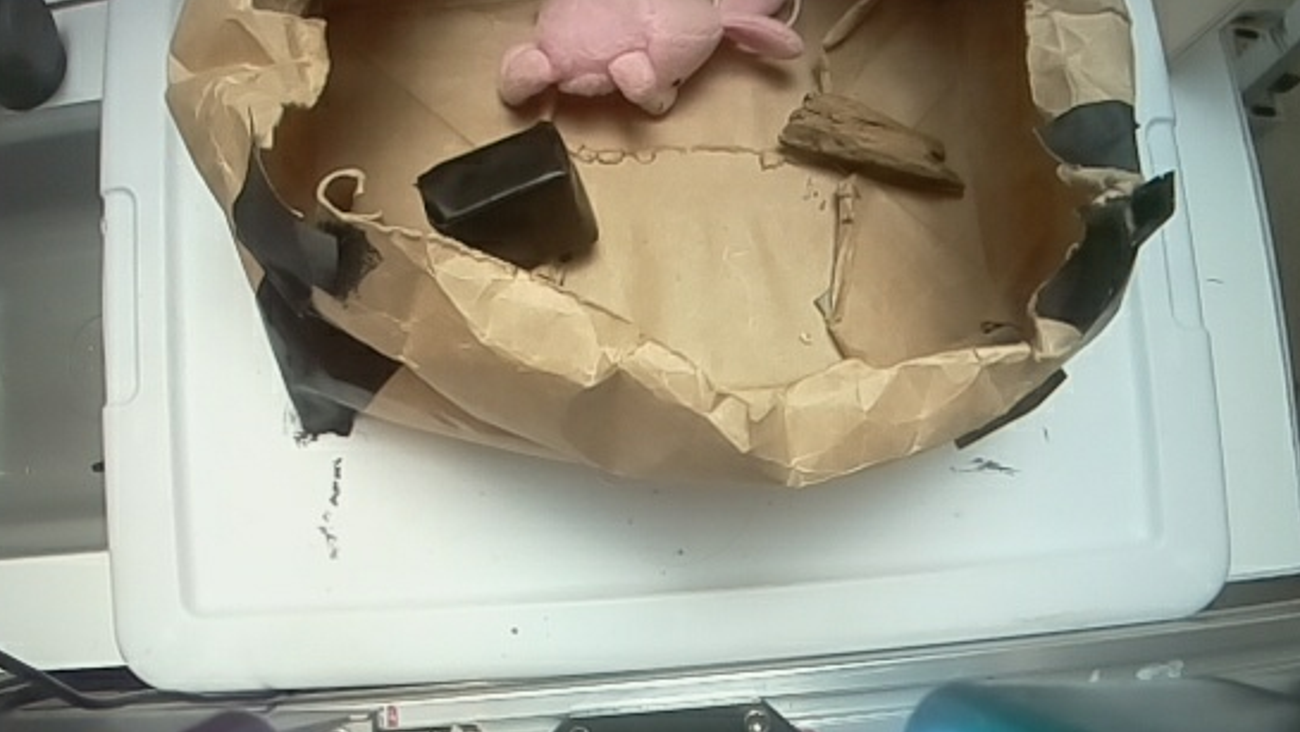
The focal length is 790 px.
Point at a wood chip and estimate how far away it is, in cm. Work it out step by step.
Location: (836, 129)
Edge pixels: (792, 115), (948, 166)
Apparent size = √((948 - 792)² + (166 - 115)²) = 164 px
Real size ≈ 6.0 cm
Distance from the camera = focal length × real size / apparent size = 790 × 6.0 / 164 = 28.9 cm
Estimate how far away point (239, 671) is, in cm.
28.7
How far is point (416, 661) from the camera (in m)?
0.29
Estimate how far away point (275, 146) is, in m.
0.17
